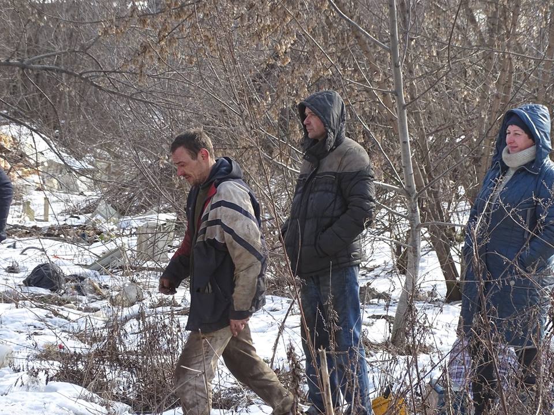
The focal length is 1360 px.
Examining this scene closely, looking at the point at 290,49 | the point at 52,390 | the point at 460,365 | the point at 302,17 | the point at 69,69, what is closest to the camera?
the point at 460,365

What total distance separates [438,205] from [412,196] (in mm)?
3469

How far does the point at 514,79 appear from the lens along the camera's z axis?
15.8 meters

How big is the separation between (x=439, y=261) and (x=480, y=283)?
10.2 m

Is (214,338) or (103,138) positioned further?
(103,138)

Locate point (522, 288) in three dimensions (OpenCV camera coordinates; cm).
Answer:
(123, 41, 683)

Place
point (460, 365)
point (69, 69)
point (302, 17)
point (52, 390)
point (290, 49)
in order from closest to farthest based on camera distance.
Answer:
point (460, 365)
point (52, 390)
point (302, 17)
point (290, 49)
point (69, 69)

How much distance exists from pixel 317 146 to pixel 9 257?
14486 mm

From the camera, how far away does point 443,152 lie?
1512cm

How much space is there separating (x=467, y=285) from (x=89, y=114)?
1184 centimetres

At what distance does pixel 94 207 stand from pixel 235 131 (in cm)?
797

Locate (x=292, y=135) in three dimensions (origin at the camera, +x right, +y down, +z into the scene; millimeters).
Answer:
(143, -675, 12672)

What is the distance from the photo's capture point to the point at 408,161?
10516mm

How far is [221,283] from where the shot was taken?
22.6ft

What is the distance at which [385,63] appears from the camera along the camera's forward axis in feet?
47.2

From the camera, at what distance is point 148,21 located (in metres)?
12.8

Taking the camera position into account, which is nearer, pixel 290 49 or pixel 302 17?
pixel 302 17

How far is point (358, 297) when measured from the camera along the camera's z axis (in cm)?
737

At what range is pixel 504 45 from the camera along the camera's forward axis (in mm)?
14242

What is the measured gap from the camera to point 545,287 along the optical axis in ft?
22.1

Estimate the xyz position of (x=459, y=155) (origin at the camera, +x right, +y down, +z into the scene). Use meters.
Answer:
(2.12, -0.60, 15.80)

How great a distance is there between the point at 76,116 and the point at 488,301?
42.3ft

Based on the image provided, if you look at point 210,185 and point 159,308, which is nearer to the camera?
point 210,185
